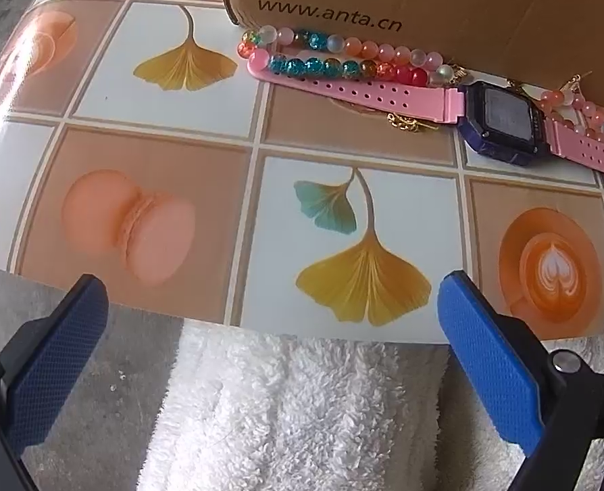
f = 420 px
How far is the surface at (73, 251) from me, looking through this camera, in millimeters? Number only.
157
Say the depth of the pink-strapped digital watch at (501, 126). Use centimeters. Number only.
18.3
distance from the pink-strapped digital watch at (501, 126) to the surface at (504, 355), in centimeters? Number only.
14.1
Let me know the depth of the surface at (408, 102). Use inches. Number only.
7.7
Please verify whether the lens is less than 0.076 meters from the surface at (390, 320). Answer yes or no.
No
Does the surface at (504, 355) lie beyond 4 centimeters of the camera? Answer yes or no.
Yes
